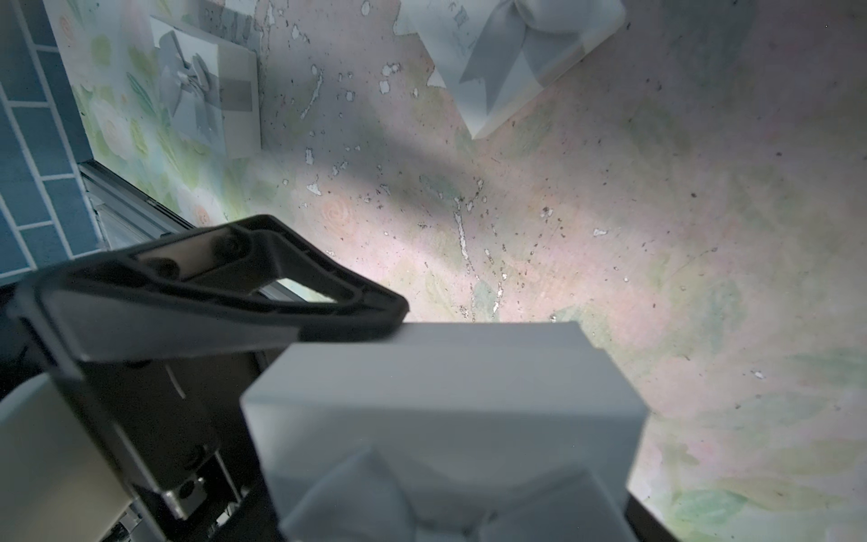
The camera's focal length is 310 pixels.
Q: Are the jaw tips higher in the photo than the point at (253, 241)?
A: No.
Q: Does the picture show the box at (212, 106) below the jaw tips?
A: No.
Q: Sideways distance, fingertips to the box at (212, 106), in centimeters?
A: Estimate: 17.4 cm left.
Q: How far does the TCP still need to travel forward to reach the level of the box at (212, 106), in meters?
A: It's 0.198 m.
